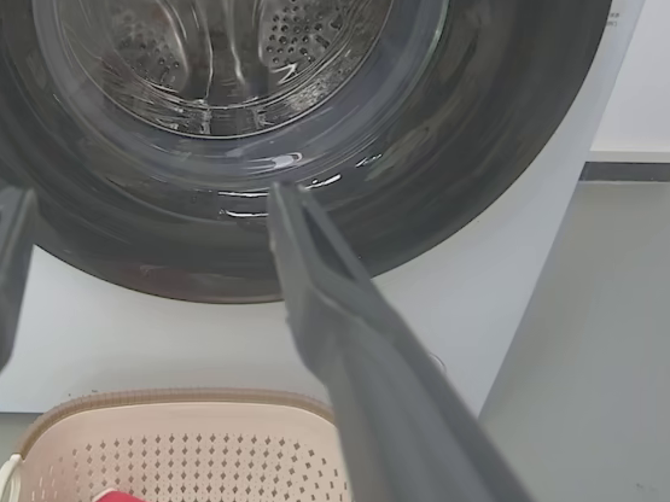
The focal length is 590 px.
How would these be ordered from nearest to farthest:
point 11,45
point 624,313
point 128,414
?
1. point 11,45
2. point 128,414
3. point 624,313

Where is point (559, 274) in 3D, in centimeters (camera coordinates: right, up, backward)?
(34.1, -3.2, -107.1)

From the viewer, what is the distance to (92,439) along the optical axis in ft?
1.723

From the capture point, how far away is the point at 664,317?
1.021 metres

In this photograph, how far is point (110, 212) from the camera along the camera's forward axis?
453 mm

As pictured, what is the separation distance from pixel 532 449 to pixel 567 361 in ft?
0.570

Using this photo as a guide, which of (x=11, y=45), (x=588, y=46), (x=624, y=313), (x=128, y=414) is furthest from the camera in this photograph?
(x=624, y=313)

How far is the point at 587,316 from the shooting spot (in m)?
0.995

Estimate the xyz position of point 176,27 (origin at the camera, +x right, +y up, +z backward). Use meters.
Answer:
(-0.123, 0.179, -0.448)

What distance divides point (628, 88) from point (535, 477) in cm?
81.4

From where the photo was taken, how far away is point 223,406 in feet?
1.810

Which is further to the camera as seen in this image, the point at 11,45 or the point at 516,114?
the point at 516,114

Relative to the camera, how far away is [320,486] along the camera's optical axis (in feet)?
1.927

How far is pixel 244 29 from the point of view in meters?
0.465

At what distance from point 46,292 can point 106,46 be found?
9.50 inches

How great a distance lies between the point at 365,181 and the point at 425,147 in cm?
5.2

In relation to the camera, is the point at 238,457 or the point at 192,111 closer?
the point at 192,111

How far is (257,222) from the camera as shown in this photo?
1.600 ft

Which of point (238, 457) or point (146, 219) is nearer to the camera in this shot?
point (146, 219)

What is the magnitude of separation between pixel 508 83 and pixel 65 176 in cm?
33.7

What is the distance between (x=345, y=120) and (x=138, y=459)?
367mm

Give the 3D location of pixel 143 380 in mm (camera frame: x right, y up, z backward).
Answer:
(-199, -139, -616)

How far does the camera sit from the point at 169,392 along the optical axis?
0.534m
